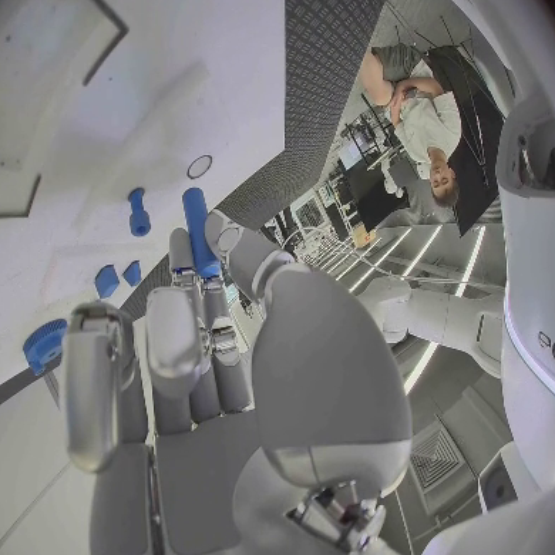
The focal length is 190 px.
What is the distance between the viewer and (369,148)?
93.75 inches

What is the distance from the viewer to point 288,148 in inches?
9.35

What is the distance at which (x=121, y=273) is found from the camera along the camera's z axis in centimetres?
16.6

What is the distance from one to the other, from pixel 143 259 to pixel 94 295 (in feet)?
0.22

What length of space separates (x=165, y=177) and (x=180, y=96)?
0.05 meters

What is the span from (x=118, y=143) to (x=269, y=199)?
354mm

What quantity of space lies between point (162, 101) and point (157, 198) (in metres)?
0.07

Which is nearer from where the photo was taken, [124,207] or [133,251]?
[124,207]

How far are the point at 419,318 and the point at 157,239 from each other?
49.3 cm

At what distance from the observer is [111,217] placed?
0.320 ft

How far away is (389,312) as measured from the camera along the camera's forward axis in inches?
14.90

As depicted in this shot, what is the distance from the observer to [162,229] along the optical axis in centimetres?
17.5

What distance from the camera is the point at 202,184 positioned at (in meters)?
0.16

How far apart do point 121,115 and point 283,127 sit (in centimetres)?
16.1

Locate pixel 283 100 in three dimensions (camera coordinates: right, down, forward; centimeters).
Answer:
(0.9, -12.1, 14.0)

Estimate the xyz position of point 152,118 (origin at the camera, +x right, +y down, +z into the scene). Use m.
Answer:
(-0.060, -0.066, 0.071)

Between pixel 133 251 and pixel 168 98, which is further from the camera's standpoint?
pixel 133 251

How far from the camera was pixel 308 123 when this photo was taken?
0.684 ft

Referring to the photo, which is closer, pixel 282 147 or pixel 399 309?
pixel 282 147

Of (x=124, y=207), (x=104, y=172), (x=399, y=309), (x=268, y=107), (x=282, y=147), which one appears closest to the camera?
(x=104, y=172)

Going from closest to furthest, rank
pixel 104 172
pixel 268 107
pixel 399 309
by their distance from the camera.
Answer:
pixel 104 172 → pixel 268 107 → pixel 399 309

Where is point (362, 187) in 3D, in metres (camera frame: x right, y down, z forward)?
(1.338, -1.139, 2.769)

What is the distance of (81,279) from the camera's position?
11.3 centimetres
